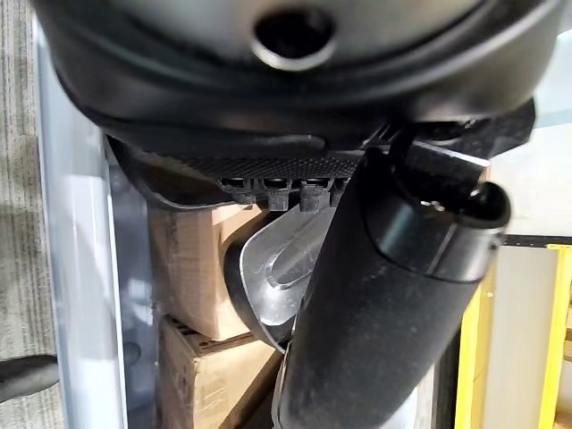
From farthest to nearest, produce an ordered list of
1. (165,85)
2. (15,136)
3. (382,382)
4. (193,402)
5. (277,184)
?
(15,136) > (193,402) > (277,184) > (382,382) > (165,85)

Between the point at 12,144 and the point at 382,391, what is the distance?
0.680 meters

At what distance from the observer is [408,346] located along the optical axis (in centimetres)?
6.3

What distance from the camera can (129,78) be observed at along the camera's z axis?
4.5 centimetres

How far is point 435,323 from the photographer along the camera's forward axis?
0.198ft

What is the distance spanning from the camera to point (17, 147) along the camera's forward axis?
468 mm

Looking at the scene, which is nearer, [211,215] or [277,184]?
[277,184]

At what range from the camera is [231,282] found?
265 millimetres

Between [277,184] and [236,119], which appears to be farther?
[277,184]

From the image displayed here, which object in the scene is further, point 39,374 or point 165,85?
point 39,374

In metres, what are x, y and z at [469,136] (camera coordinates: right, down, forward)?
(0.036, -0.019, 0.057)

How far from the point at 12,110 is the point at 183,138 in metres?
0.647

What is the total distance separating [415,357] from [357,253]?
0.094 feet

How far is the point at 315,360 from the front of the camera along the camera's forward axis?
0.232ft

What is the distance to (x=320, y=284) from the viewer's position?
6.8 centimetres

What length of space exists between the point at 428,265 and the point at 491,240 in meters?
0.013

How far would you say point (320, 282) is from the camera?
0.068 m

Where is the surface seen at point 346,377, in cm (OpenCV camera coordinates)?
(1.2, 3.8, 6.8)

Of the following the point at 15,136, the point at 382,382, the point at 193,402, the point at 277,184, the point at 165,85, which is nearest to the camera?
the point at 165,85

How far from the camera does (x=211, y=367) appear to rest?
27.4 cm

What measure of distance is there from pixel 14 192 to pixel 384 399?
668 millimetres

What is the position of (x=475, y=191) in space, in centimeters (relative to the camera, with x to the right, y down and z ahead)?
(3.9, -0.8, 6.1)

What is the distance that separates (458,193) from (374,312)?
0.108 ft
